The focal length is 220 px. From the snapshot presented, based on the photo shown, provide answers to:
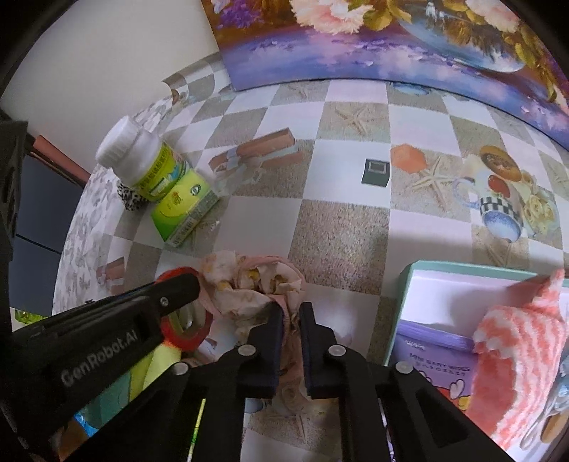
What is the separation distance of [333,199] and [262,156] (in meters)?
0.08

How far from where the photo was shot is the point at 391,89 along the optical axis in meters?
0.17

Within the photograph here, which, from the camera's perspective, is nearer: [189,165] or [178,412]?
[178,412]

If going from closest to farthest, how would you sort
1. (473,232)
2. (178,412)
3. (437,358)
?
(178,412)
(437,358)
(473,232)

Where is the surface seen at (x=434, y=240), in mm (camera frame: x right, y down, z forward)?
(99, -7, 124)

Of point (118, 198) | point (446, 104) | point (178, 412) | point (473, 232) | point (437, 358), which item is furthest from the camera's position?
point (118, 198)

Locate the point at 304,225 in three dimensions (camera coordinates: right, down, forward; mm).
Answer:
(11, -18, 156)

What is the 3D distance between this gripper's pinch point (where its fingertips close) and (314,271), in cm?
3.2

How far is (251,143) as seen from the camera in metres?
0.20

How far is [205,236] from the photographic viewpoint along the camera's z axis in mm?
182

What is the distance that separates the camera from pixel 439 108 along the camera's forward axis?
0.486ft

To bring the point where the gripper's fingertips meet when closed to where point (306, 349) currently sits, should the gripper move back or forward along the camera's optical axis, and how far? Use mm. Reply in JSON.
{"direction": "back", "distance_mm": 47}

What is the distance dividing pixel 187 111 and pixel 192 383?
379mm

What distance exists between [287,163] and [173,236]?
11.8cm

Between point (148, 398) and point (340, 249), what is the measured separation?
0.13m

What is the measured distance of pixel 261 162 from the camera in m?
0.19

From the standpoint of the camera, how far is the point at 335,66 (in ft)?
0.60

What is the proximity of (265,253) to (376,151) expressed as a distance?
0.12 meters

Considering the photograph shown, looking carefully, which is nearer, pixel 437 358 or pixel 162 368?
pixel 437 358

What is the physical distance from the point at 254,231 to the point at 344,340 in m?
0.10

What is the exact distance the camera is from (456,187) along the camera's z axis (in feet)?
0.41

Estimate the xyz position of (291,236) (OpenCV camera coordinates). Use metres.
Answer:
(0.002, -0.010, 0.157)

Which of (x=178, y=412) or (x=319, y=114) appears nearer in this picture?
(x=178, y=412)

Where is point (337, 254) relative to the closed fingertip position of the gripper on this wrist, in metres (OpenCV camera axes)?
(0.031, -0.034, 0.014)

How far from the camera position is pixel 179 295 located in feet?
0.36

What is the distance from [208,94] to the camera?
0.918ft

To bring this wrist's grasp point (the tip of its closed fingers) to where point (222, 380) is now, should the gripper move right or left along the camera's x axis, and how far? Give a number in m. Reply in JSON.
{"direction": "left", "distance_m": 0.023}
